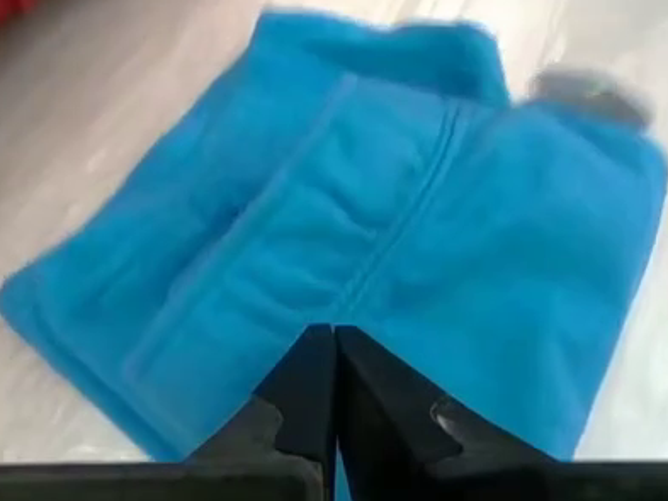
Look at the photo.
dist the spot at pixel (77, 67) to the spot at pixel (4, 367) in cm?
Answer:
15 cm
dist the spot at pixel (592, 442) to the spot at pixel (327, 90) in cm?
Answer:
15 cm
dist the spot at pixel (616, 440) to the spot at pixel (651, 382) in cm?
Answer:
2 cm
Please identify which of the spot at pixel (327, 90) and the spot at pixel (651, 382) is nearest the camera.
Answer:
The spot at pixel (651, 382)
